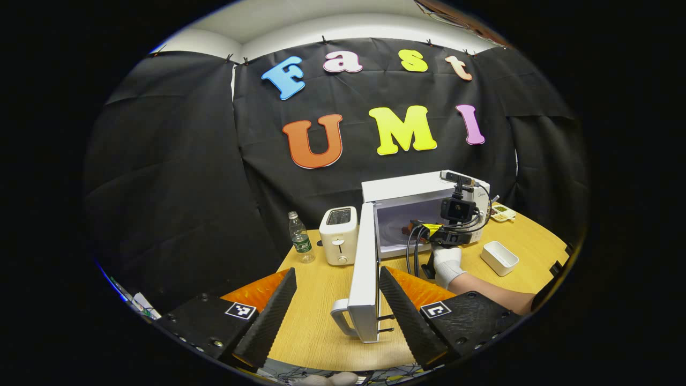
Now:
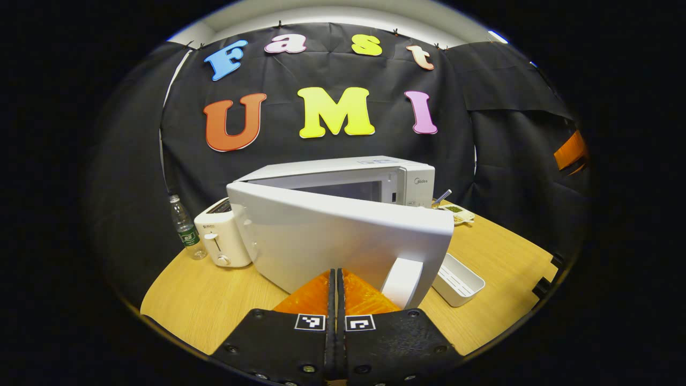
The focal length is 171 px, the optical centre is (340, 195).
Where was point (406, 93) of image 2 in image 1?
[457, 107]
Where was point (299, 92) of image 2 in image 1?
[370, 113]
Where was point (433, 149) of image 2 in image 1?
[483, 156]
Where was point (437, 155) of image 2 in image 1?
[486, 161]
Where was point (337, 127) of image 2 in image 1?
[407, 144]
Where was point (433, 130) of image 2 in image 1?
[481, 140]
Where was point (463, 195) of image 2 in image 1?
[508, 194]
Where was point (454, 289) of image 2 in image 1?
[501, 263]
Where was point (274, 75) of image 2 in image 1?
[343, 96]
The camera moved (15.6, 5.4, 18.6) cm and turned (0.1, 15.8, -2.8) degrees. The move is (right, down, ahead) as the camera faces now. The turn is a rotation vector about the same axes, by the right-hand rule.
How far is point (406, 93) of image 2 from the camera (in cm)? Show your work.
In image 1: (457, 107)
Lens distortion: too large to triangulate
Depth ≈ 74.5 cm
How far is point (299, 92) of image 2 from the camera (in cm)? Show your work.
In image 1: (370, 113)
Lens distortion: too large to triangulate
Depth ≈ 67.9 cm
